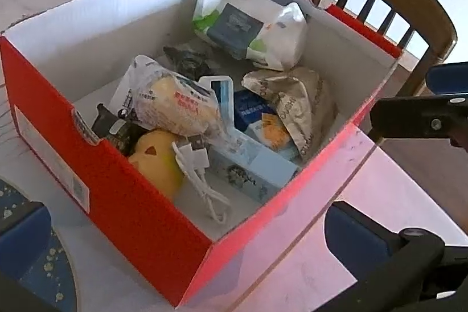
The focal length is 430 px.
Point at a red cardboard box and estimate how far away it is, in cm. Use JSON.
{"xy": [136, 180], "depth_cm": 22.5}
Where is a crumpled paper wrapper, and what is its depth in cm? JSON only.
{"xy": [298, 95], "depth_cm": 38.7}
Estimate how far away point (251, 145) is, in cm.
34.9
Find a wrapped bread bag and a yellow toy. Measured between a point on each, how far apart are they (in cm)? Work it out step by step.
Wrapped bread bag: at (176, 106), depth ~ 31.9 cm
Yellow toy: at (159, 160), depth ~ 30.2 cm
Difference in the image plane ~ 4.0 cm
Depth difference = 31.9 - 30.2 = 1.7 cm
Total distance = sqrt(difference in the image plane**2 + depth difference**2) = sqrt(4.0**2 + 1.7**2) = 4.3 cm
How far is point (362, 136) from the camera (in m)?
0.428
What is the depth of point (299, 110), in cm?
38.5
